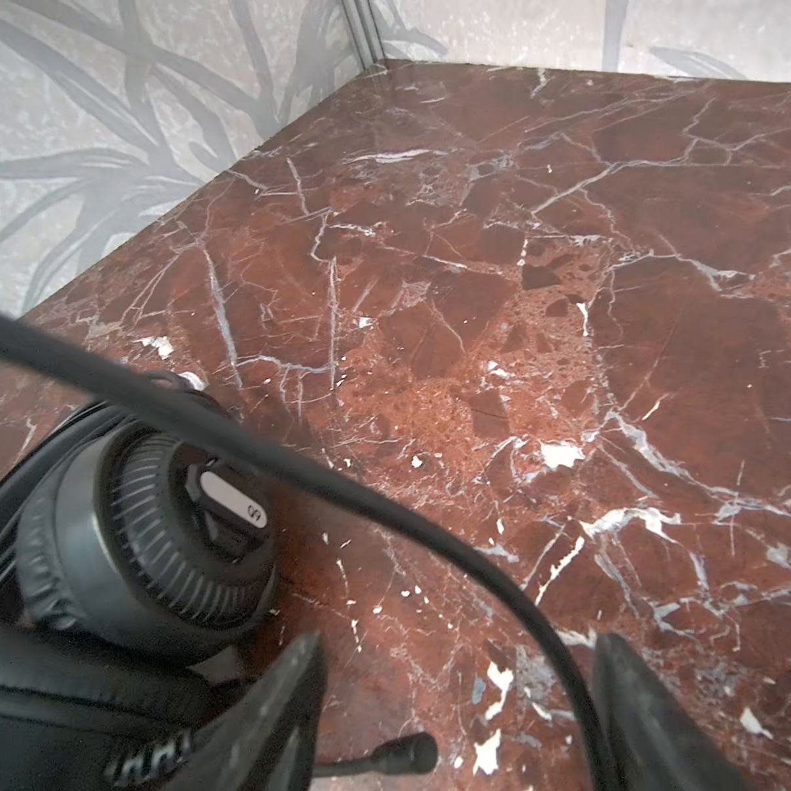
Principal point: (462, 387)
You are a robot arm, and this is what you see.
Give the coordinates of the headphones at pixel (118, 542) relative to where the fingertips meet when the gripper is closed, in centimetres, camera axes x right, y down, z forward.
(-11.4, -0.4, 6.0)
Estimate where the earcup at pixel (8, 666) is relative to the camera in 3D, returning x, y, z in centimetres with axes x right, y down, z forward.
(-13.7, 7.7, 13.7)
